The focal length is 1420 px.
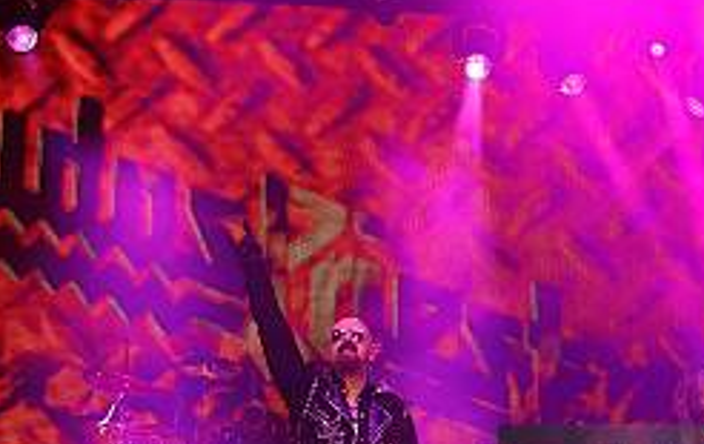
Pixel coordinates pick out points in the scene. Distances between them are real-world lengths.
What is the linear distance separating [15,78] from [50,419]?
2.07 m

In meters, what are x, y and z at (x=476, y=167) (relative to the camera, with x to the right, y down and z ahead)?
(0.76, -0.33, 8.71)

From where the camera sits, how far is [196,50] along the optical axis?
28.5 feet

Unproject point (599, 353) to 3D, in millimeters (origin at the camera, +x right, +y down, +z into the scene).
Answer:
(1480, 788, 8469)

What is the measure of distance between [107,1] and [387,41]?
1722 millimetres

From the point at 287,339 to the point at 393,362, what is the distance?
3550mm

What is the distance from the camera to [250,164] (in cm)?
857

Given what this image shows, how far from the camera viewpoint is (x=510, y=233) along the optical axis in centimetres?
863

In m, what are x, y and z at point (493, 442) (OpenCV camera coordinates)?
(0.83, 1.29, 8.26)

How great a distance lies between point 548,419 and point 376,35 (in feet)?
8.44

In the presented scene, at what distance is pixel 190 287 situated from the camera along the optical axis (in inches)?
329

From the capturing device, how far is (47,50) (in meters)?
8.56

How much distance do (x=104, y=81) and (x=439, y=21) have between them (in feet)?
6.86

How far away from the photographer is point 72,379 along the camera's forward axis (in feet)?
26.4

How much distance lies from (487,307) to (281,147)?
157 centimetres

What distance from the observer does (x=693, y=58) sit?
28.3 feet

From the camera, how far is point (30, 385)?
8.02 m

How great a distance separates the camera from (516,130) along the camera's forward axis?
880 cm
